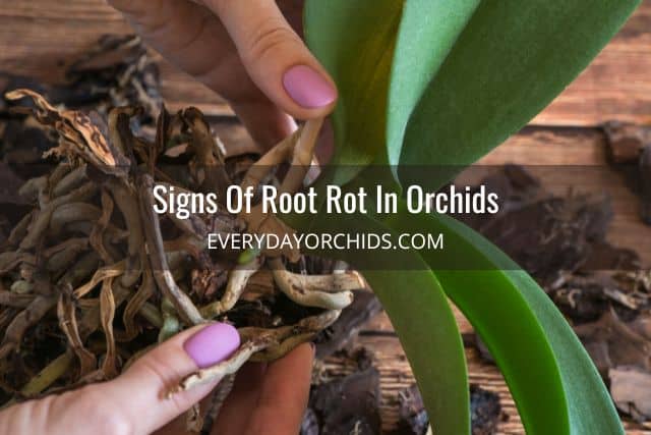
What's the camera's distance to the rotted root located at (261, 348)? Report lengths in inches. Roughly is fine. Close to 11 inches.
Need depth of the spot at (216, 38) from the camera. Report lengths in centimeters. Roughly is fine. 36 centimeters from the camera.
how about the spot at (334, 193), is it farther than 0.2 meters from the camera Yes
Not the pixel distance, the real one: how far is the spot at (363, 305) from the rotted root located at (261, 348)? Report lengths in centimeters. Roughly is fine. Looks like 7 centimeters.
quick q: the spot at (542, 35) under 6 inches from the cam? No
